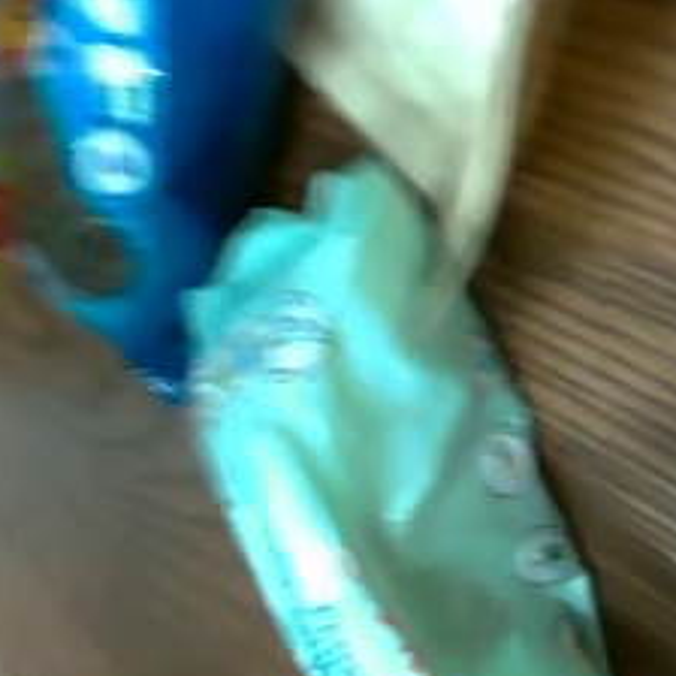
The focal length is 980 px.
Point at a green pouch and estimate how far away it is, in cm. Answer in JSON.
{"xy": [363, 414], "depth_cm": 15.8}
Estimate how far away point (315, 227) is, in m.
0.158
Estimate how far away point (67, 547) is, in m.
0.357
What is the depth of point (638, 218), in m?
0.152
